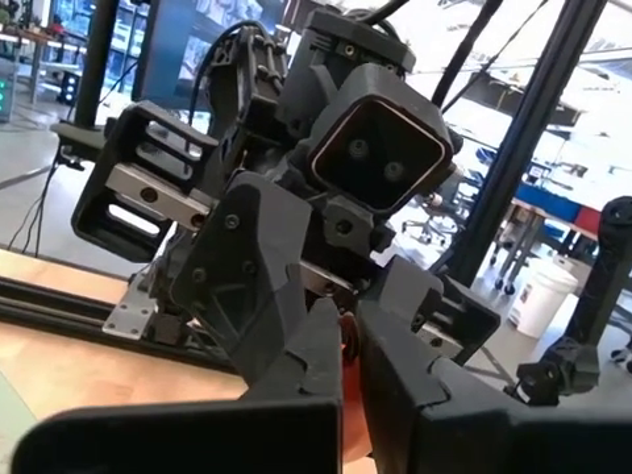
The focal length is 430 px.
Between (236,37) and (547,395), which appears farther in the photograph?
(547,395)

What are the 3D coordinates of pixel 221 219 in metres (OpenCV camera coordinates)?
(-0.033, -0.006, 0.151)

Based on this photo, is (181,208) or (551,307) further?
(551,307)

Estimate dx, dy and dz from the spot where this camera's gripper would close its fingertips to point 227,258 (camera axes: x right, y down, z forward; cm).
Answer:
(-4.1, -1.2, 4.5)

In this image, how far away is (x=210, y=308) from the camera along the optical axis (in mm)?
154

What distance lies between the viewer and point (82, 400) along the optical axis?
461 millimetres

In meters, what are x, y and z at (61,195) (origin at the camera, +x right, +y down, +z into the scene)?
(-1.910, -0.311, 3.145)

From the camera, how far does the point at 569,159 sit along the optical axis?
4.789 metres

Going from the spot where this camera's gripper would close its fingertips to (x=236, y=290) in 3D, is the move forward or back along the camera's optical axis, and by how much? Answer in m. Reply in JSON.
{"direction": "forward", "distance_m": 0.043}

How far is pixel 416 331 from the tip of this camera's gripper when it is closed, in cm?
8.2

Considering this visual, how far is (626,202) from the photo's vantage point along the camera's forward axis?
0.631 meters

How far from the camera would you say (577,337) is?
2.244ft

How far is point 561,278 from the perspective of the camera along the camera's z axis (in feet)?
11.970

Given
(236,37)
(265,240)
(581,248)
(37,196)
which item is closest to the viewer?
(265,240)

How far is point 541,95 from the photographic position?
52.7 centimetres

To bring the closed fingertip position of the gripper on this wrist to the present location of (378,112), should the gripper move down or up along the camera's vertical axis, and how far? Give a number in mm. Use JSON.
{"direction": "up", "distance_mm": 70}

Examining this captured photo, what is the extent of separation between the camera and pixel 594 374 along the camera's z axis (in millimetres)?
668

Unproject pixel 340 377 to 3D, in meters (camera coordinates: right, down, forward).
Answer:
(0.004, 0.022, 0.068)

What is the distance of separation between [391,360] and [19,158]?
434.7cm

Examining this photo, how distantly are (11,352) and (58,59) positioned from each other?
5755 millimetres

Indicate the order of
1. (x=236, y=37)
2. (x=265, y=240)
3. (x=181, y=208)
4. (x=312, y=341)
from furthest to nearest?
1. (x=236, y=37)
2. (x=181, y=208)
3. (x=265, y=240)
4. (x=312, y=341)

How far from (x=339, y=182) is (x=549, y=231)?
198.62 inches

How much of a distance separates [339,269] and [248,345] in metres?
0.070

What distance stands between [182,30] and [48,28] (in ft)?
16.918

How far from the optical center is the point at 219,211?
0.493ft

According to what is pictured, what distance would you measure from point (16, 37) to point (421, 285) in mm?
5834

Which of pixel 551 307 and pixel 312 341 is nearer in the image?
pixel 312 341
